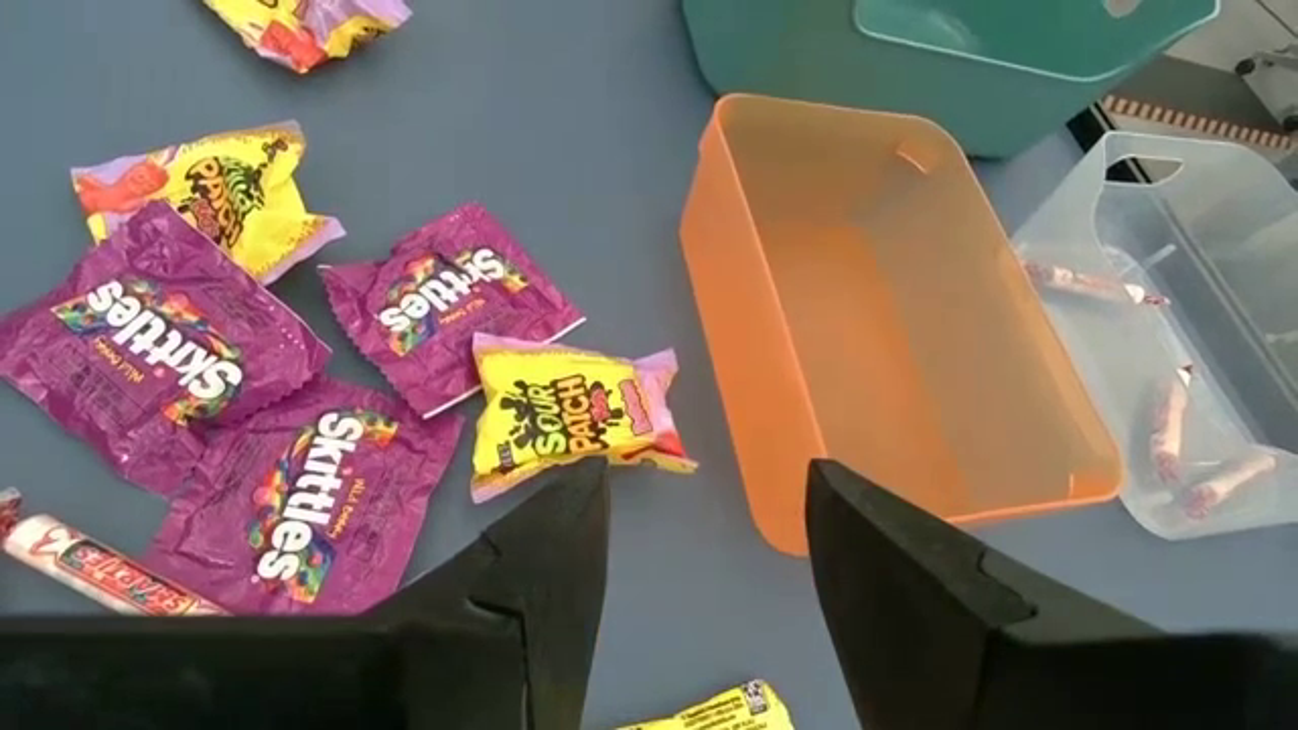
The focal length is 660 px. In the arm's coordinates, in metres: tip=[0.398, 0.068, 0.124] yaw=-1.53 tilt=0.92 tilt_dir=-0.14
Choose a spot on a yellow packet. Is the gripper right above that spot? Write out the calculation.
Yellow packet: pixel (574, 416)
Where the gripper would land: (594, 622)
Offset right in the picture ≈ -0.013 m
Offset up in the picture ≈ 0.064 m
Picture right, in the arm's axes = (cos(yaw), sin(yaw)) = (cos(-1.53), sin(-1.53)) = (0.041, -0.999)
Picture up, in the arm's axes = (-sin(yaw), cos(yaw)) = (0.999, 0.041)
Move = offset right × picture right + offset up × picture up = -0.013 × (0.041, -0.999) + 0.064 × (0.999, 0.041) = (0.063, 0.016) m
Target = tip + move = (0.398, 0.068) + (0.063, 0.016) = (0.461, 0.084) m
Length of the move = √(0.063² + 0.016²) = 0.065 m
Lined up (within 0.02 m)? 0.065 ≥ 0.02, so no
